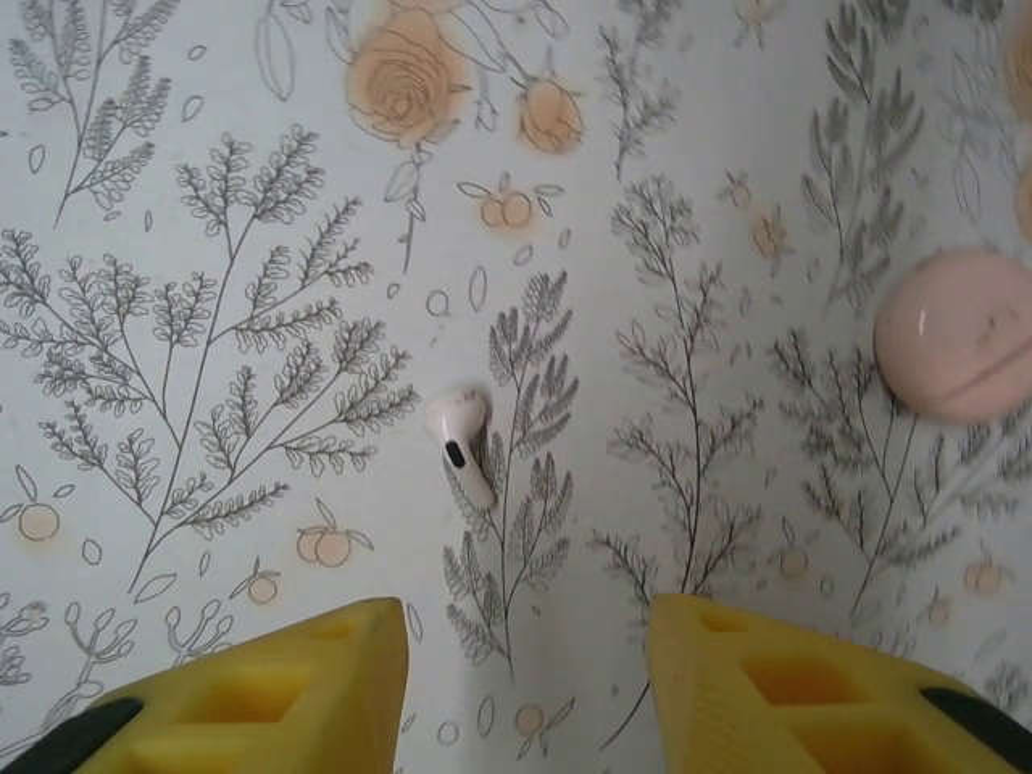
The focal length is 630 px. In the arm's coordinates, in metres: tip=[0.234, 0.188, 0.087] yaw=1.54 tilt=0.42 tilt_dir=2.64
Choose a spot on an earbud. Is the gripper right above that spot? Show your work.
Earbud: at (457, 415)
Spot straight below the gripper: (470, 505)
Offset right in the picture ~ -0.003 m
Offset up in the picture ~ 0.025 m
Picture right, in the arm's axes = (cos(yaw), sin(yaw)) = (cos(1.54), sin(1.54)) = (0.031, 1.000)
Picture up, in the arm's axes = (-sin(yaw), cos(yaw)) = (-1.000, 0.031)
Move = offset right * picture right + offset up * picture up = -0.003 * (0.031, 1.000) + 0.025 * (-1.000, 0.031) = (-0.025, -0.002) m
Target = tip + move = (0.234, 0.188) + (-0.025, -0.002) = (0.209, 0.186) m
Length of the move = sqrt((-0.025)**2 + (-0.002)**2) = 0.025 m
Lined up (within 0.02 m)? 0.025 >= 0.02, so no
